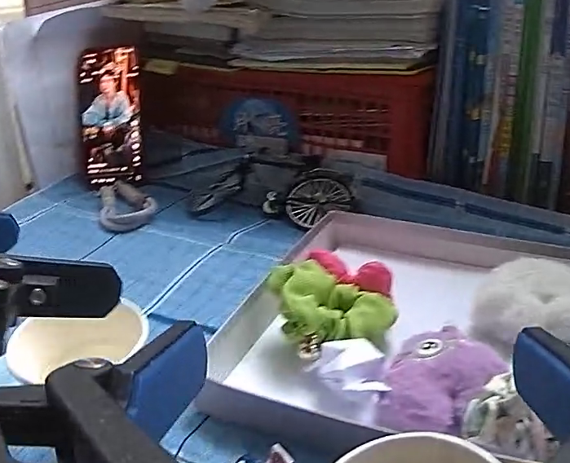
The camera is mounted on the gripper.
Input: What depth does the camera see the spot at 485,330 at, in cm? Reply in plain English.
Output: From where the picture was taken, the spot at 485,330 is about 40.5 cm away.
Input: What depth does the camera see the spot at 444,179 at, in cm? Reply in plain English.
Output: From where the picture was taken, the spot at 444,179 is about 60.7 cm away.
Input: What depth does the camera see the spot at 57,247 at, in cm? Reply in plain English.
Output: From where the picture was taken, the spot at 57,247 is about 56.4 cm away.
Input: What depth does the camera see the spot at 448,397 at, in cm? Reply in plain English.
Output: From where the picture was taken, the spot at 448,397 is about 32.9 cm away.
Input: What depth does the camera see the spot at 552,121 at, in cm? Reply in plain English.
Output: From where the picture was taken, the spot at 552,121 is about 54.8 cm away.
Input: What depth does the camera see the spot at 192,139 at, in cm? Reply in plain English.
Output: From where the picture was taken, the spot at 192,139 is about 72.8 cm away.
